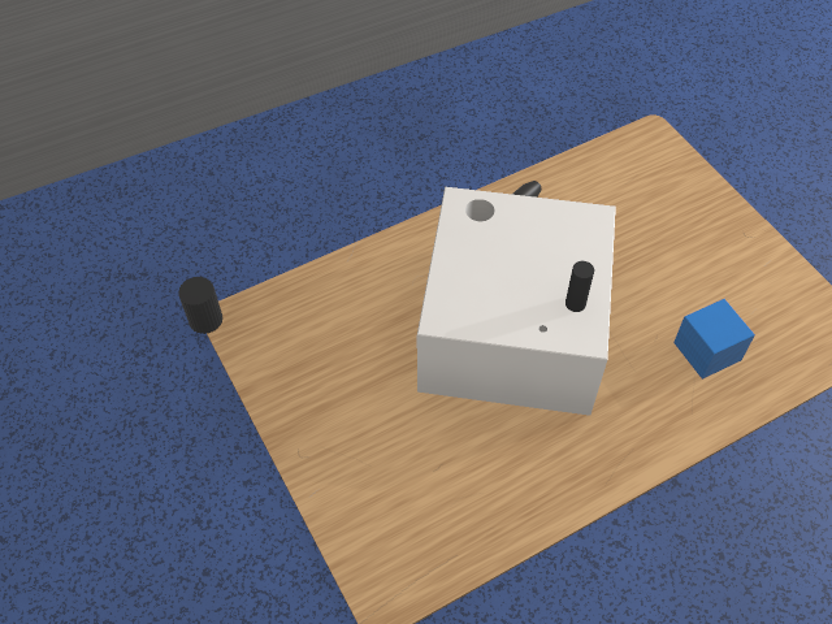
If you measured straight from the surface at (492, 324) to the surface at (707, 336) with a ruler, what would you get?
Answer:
117 mm.
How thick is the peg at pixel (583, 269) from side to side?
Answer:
10 mm.
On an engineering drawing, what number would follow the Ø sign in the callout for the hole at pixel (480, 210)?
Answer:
15 mm.
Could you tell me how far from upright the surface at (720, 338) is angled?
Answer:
90 degrees.
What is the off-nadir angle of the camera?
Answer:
35 degrees.
